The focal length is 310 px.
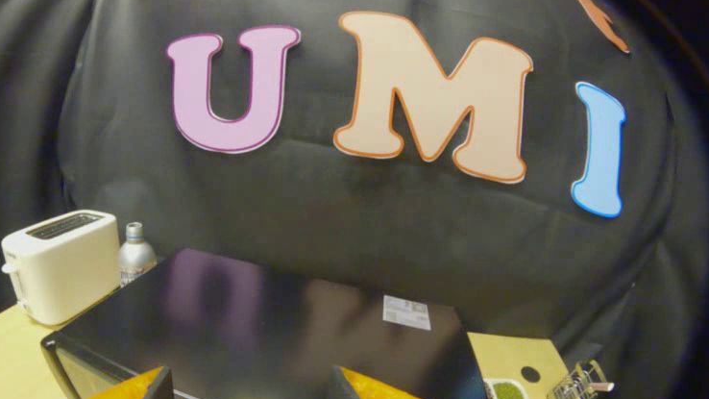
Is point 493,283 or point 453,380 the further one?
point 493,283

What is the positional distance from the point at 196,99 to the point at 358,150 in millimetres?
361

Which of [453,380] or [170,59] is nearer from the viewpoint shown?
[453,380]

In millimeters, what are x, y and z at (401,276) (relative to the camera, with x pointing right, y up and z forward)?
(99, -169, 612)

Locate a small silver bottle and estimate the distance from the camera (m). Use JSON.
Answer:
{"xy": [134, 253], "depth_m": 0.360}

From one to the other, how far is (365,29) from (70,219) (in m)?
0.686

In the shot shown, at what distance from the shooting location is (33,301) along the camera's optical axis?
0.854 ft

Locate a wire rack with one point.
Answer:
[578, 388]

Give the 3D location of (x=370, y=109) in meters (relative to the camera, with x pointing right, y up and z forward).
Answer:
(0.037, 0.186, 0.552)

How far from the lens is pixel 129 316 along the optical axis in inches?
6.94

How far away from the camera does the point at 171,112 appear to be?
0.588 metres

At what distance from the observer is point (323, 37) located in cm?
53.1

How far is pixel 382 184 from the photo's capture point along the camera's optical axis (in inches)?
22.98

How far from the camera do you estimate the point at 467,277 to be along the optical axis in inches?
23.35

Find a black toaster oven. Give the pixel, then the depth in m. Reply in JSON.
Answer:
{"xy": [262, 322], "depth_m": 0.219}

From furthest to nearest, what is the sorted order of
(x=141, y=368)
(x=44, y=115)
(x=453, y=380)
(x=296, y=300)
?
(x=44, y=115)
(x=296, y=300)
(x=453, y=380)
(x=141, y=368)

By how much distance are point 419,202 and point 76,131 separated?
81.6cm

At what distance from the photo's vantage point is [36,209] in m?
0.476

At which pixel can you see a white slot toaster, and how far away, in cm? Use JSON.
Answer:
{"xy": [61, 264], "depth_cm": 30.8}

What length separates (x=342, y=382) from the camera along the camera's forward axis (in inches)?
4.55

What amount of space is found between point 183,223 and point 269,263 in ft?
0.761
